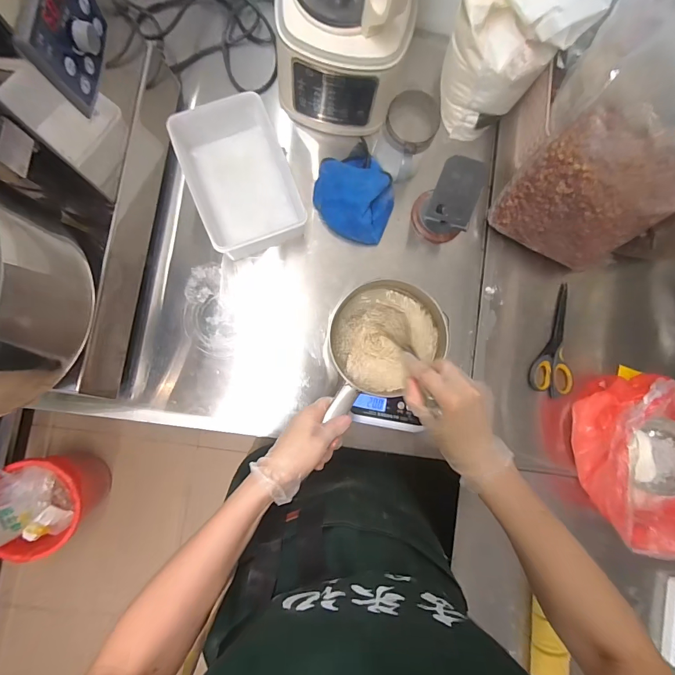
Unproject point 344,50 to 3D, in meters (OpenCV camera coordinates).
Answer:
(0.009, -0.387, 0.497)

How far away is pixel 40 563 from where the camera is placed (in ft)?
4.119

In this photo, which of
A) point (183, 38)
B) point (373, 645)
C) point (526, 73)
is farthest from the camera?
point (183, 38)

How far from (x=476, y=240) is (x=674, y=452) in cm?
46.0

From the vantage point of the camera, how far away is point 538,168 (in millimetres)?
531

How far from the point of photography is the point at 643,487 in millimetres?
584

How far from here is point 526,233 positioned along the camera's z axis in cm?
59.7

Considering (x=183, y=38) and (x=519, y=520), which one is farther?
(x=183, y=38)

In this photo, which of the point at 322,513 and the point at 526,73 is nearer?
the point at 322,513

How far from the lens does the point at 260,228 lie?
61.0 cm

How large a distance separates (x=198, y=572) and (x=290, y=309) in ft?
1.306

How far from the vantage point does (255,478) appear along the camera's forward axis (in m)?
0.399

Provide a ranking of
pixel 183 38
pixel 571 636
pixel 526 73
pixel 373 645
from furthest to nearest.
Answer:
pixel 183 38, pixel 526 73, pixel 571 636, pixel 373 645

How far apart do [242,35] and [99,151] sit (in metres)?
0.341

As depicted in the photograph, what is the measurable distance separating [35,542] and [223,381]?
0.973m

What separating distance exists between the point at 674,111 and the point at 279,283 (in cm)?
54.4

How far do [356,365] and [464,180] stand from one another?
1.047 feet

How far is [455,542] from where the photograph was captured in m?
0.612

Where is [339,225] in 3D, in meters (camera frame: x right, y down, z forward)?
(0.003, -0.185, 0.605)

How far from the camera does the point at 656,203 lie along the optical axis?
0.486 metres

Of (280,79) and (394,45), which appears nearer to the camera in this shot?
(394,45)

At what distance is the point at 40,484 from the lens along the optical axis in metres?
1.066

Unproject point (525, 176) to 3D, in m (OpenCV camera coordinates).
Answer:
(0.279, -0.239, 0.547)
